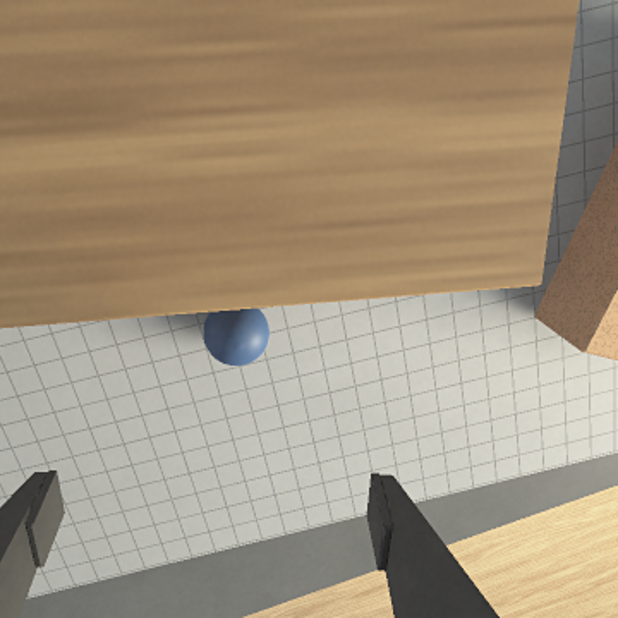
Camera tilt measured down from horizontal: 66 deg
